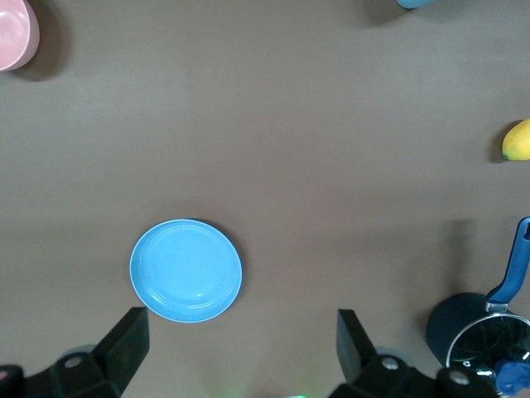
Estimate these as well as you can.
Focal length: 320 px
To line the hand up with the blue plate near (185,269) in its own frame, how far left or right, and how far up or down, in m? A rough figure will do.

0.14m left, then 0.12m down

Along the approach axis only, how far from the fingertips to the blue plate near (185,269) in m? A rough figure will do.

~0.41m

